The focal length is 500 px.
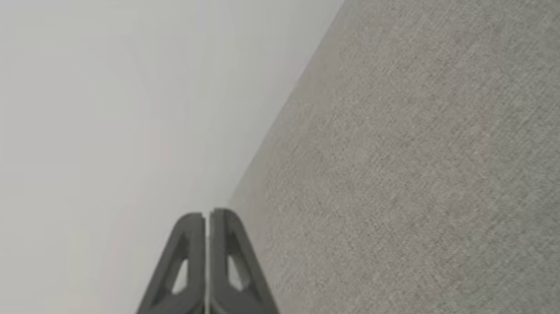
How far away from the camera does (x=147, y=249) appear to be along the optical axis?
2.405 ft

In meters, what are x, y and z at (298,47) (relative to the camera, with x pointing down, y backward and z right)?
(-0.132, -0.609, 0.021)

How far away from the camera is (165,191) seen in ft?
2.258

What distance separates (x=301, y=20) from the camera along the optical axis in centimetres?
59.2

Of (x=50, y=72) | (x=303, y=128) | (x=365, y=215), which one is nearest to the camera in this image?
(x=365, y=215)

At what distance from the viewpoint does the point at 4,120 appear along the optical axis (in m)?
0.572

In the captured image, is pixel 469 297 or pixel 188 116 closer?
pixel 469 297

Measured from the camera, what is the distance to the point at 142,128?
626 mm

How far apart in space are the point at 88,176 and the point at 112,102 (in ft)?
0.391

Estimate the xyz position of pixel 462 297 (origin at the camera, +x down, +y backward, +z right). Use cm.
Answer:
(5.1, -19.9, 6.6)

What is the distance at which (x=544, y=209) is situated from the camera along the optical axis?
0.183 m

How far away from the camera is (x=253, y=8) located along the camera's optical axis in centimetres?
57.3

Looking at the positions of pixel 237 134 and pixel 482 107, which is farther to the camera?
pixel 237 134

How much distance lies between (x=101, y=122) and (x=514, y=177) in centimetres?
51.9

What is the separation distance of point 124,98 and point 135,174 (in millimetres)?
116

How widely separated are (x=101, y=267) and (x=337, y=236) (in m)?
0.570

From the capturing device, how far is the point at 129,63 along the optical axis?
1.896 ft

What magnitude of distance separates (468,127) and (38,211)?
0.611 m

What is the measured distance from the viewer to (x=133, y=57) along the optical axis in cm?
57.5

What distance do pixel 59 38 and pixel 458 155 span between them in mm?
473

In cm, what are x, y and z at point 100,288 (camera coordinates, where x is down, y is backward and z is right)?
(20.8, -76.4, -28.2)

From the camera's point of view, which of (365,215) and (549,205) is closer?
(549,205)

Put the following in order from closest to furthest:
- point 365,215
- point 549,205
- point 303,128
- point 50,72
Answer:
point 549,205
point 365,215
point 303,128
point 50,72
